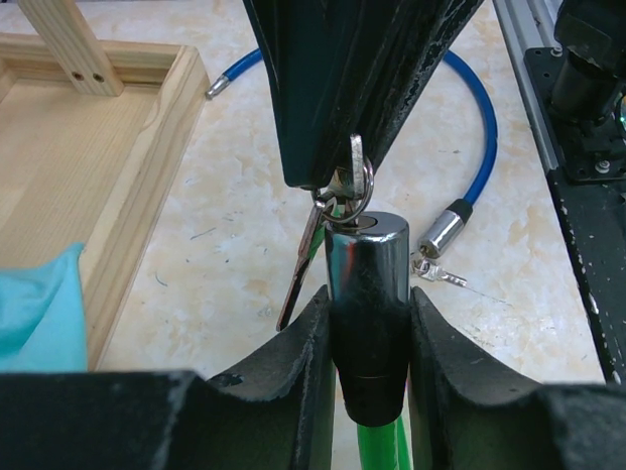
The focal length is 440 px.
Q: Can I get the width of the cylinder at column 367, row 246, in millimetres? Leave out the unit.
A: 20
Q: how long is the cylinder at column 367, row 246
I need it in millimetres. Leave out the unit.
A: 58
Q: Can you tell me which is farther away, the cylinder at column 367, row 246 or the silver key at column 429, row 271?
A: silver key
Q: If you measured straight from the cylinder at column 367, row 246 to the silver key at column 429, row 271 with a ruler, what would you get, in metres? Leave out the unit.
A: 0.285
